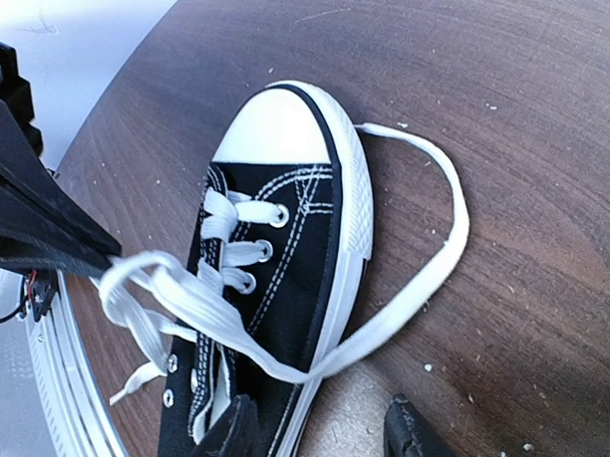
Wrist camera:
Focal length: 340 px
Report the depth value at the point at (377, 71).
A: 37.6cm
B: 18.3cm
B
I need the depth offset of the point at (47, 341) relative to the point at (563, 306), please.
A: 10.1cm
B: 19.2cm
C: 69.6cm
D: 36.5cm
B
Estimate how far from the lens the point at (268, 217) is.
A: 14.0cm
B: 26.2cm
C: 49.0cm
D: 7.5cm
A
So how far away from us is the point at (309, 321) in this picture?
A: 12.7cm
B: 25.7cm
A
